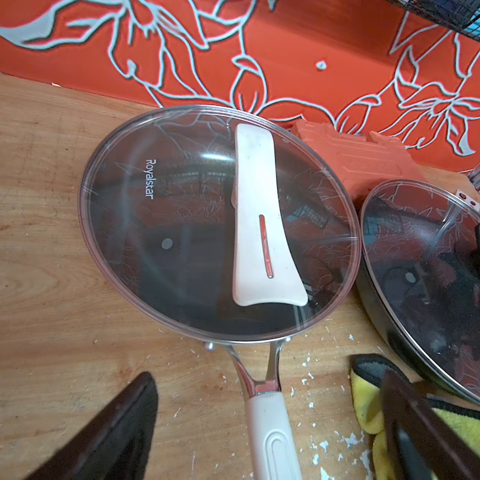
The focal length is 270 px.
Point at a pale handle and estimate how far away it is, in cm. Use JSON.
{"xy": [271, 437], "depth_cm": 18.3}
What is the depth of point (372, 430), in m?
0.291
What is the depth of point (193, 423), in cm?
25.4
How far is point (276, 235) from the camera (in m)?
0.224
